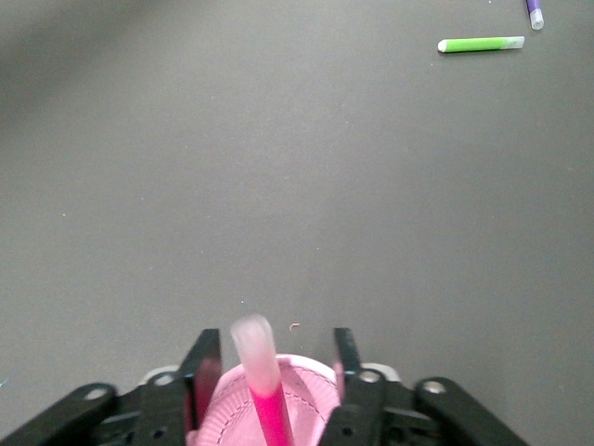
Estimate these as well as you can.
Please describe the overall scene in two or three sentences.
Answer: A black two-fingered gripper is at the bottom of the view, with a bright pink marker-like object between its fingers and a pink, round, cup-like container just beneath. The surface is plain grey and mostly empty. Near the upper right lie a green marker-like object with pale ends and part of a purple one.
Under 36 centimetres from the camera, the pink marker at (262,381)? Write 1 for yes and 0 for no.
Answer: 1
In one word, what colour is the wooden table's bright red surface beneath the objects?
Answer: Grey
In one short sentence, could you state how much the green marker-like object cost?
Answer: Its cost cannot be determined from the photo.
